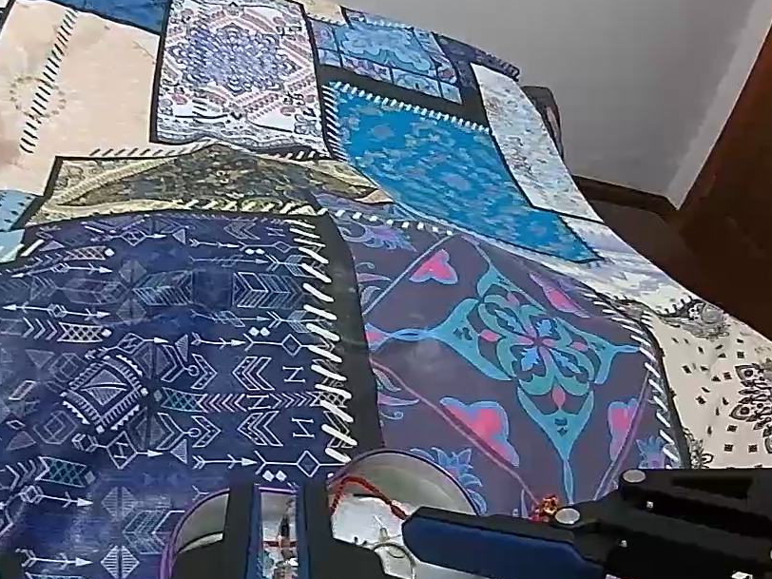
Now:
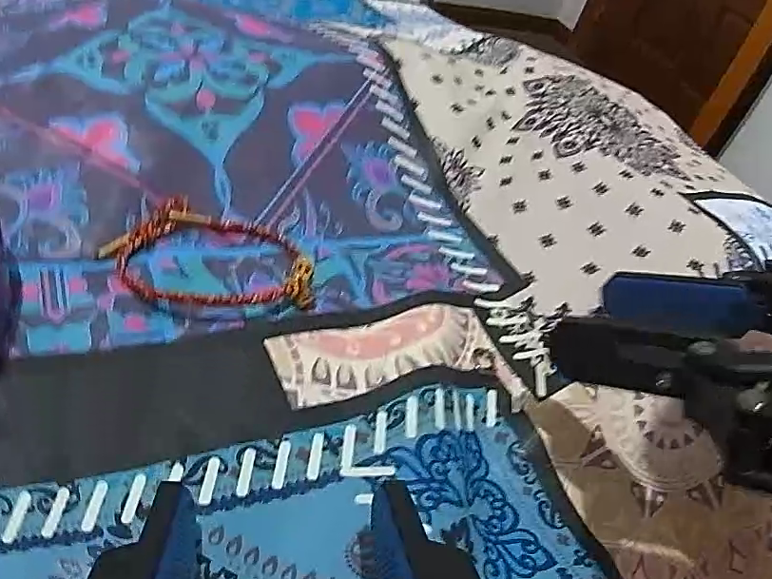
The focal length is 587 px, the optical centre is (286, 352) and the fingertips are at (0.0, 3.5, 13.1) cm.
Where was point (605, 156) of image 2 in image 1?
out of view
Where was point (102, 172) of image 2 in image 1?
[490, 463]
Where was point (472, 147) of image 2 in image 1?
[706, 436]
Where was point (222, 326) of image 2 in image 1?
out of view
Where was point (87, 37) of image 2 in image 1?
[454, 302]
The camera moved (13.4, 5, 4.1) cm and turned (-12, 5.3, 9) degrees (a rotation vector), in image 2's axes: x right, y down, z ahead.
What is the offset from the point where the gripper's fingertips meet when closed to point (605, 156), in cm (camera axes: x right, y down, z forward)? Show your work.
Match in image 1: out of view, so can't triangulate
Estimated depth ≈ 23.0 cm
Right of the camera ≈ 14.7 cm
Down from the camera ≈ -9.0 cm
Offset = (right, down, depth) − fingertips = (14.7, -9.0, 23.0) − (0.0, 3.5, 13.1) = (14.7, -12.5, 9.9) cm
Between the fingers? no
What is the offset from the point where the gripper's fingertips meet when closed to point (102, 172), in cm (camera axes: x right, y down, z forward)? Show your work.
Match in image 1: (490, 463)
Lens distortion: too large to triangulate
Estimated depth ≈ 20.0 cm
Right of the camera ≈ -6.7 cm
Down from the camera ≈ -6.6 cm
Offset = (right, down, depth) − fingertips = (-6.7, -6.6, 20.0) − (0.0, 3.5, 13.1) = (-6.7, -10.1, 6.9) cm
Between the fingers? no
